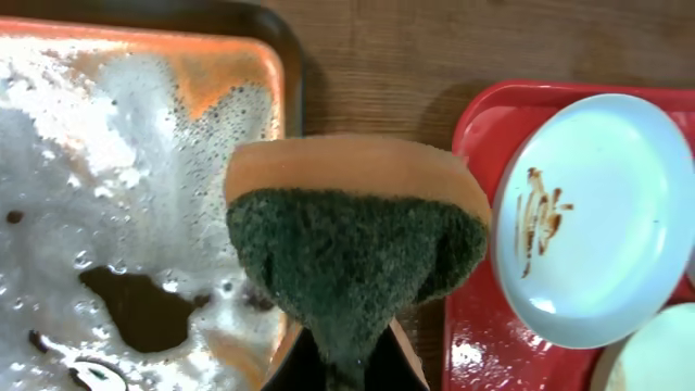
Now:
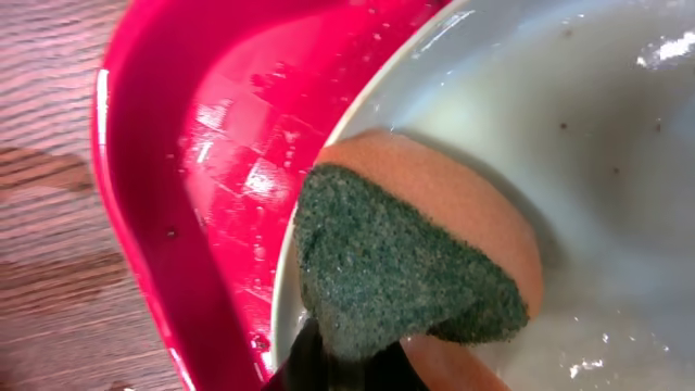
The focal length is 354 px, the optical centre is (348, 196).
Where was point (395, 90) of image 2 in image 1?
[532, 139]
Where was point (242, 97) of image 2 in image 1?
[483, 126]
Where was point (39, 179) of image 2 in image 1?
[393, 133]
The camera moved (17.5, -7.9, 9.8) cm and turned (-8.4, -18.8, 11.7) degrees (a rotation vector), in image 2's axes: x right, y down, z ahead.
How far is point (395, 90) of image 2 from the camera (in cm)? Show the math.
Same point in image 1: (532, 139)
Lens distortion: small
Without the rotation = (532, 139) rotated by (8.4, 18.8, -11.7) degrees = (704, -5)
Disparity in x = 704 − 395 = 309 px
Pixels from centre = 704 − 348 = 356 px
Depth = (focal length × move right − pixels from centre × move ahead) / disparity = (354 × 17.5 − 356 × 9.8) / 309 = (6195 − 3488.8) / 309 = 2706.2 / 309 = 8.8 cm
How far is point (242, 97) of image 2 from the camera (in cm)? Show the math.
Same point in image 1: (483, 126)
Lens distortion: small
Without the rotation = (483, 126) rotated by (8.4, 18.8, -11.7) degrees = (624, 1)
Disparity in x = 624 − 242 = 382 px
Pixels from centre = 624 − 348 = 276 px
Depth = (focal length × move right − pixels from centre × move ahead) / disparity = (354 × 17.5 − 276 × 9.8) / 382 = (6195 − 2704.8) / 382 = 3490.2 / 382 = 9.1 cm
